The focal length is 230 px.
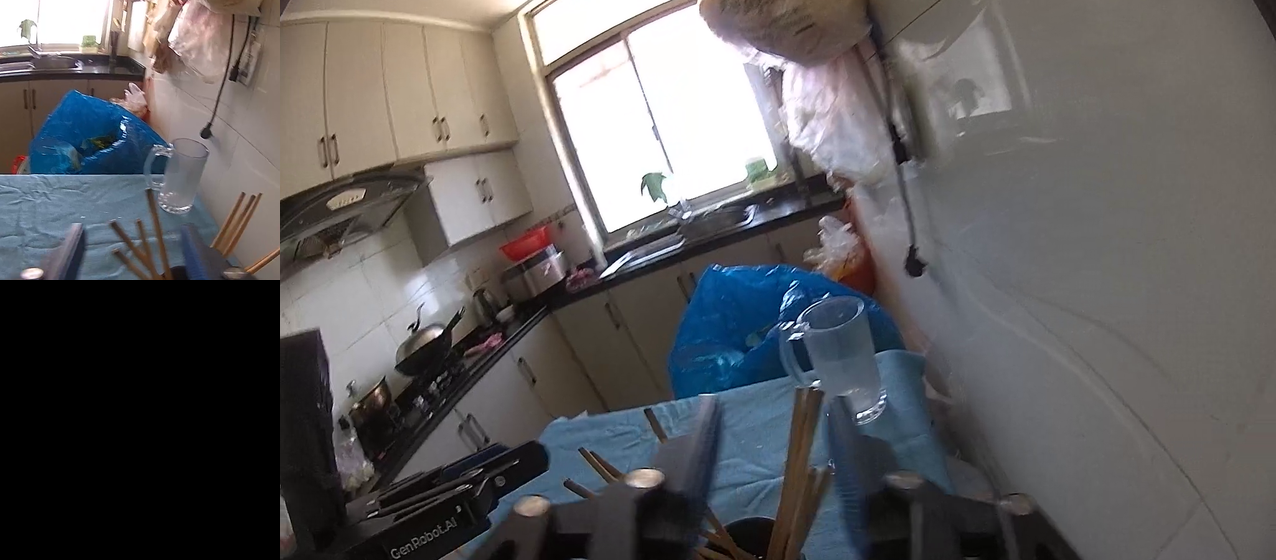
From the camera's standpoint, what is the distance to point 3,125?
4.348 feet

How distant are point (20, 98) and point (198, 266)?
1462mm

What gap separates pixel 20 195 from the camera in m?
0.458

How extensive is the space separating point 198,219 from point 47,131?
52.5cm

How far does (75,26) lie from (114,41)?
0.385m

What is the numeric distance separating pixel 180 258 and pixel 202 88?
56.7 centimetres

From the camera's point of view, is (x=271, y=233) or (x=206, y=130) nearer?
(x=271, y=233)

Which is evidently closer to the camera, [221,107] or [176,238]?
[176,238]

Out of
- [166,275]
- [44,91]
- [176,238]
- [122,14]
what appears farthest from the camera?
[122,14]

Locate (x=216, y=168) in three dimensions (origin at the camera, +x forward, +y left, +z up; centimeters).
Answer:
(67.2, -23.3, -8.4)

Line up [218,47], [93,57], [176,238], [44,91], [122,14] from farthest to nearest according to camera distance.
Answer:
[93,57] → [122,14] → [44,91] → [218,47] → [176,238]

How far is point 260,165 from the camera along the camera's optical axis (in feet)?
1.617

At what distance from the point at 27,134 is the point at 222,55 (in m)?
1.282

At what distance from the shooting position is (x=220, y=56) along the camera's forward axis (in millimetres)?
599

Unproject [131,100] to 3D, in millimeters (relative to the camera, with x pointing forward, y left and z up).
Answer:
(1222, 41, 213)

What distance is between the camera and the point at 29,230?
37.8 cm

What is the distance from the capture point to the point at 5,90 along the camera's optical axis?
1232 millimetres

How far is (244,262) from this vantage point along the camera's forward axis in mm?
495

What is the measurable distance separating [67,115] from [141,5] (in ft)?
3.554

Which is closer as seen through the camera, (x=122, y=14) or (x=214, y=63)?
(x=214, y=63)

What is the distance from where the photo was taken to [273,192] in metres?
0.441

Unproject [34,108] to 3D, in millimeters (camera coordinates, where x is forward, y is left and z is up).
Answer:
(1342, 660, 213)

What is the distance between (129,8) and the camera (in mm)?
1539
